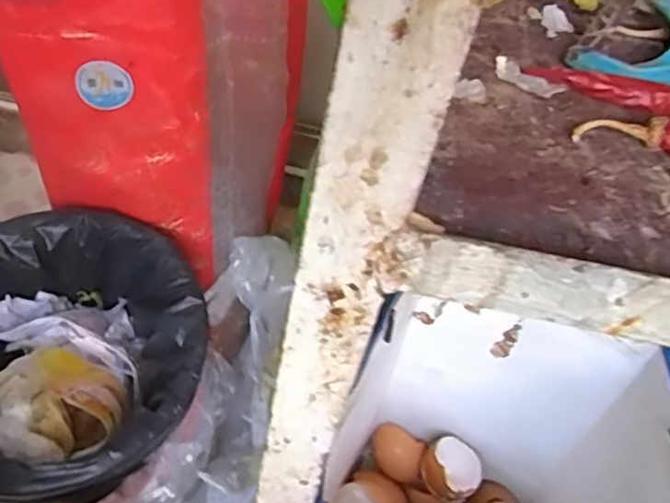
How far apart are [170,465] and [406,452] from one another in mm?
218

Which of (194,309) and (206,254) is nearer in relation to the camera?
(194,309)

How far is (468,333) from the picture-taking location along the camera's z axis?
48.4 centimetres

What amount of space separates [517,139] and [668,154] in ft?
0.153

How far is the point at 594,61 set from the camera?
244 millimetres

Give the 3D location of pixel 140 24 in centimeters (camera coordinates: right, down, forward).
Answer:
(-12.7, -14.7, 40.4)

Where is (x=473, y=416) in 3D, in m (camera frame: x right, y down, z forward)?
(0.105, 0.126, 0.561)

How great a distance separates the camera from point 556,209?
0.205 meters

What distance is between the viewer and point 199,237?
0.538 metres

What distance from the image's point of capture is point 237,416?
54.5 cm

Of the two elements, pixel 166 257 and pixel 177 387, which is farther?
pixel 166 257

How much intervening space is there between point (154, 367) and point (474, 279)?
1.092 ft

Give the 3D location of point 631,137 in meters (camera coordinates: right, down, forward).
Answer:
(0.096, -0.038, 0.227)

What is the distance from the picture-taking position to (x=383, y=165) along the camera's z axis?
160 millimetres

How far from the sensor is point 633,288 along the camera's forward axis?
184mm

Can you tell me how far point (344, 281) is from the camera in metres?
0.194

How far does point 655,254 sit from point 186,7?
0.314 meters

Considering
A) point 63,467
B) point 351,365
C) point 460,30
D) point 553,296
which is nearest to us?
point 460,30

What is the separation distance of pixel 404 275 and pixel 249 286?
0.365 metres

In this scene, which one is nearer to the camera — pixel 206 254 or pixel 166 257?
pixel 166 257

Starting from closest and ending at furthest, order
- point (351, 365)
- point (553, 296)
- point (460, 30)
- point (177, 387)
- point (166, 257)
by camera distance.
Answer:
point (460, 30), point (553, 296), point (351, 365), point (177, 387), point (166, 257)

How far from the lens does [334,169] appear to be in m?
0.163

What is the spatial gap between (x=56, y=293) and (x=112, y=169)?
4.92 inches
